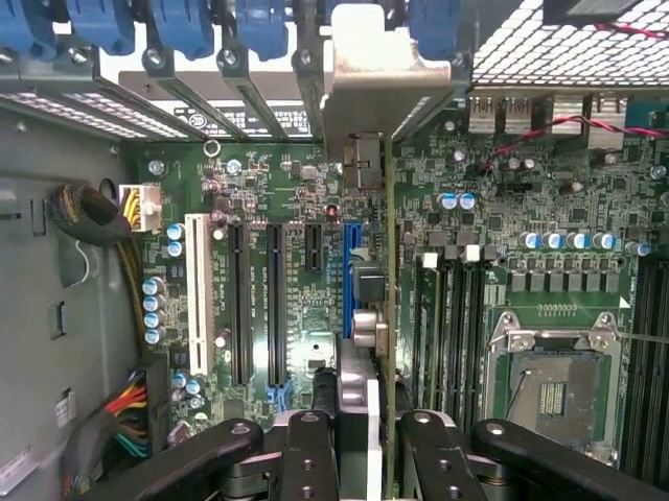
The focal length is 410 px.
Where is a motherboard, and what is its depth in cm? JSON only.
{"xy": [516, 255], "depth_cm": 22.5}
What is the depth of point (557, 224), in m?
0.22
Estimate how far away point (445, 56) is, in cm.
10.5
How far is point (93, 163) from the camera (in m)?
0.19
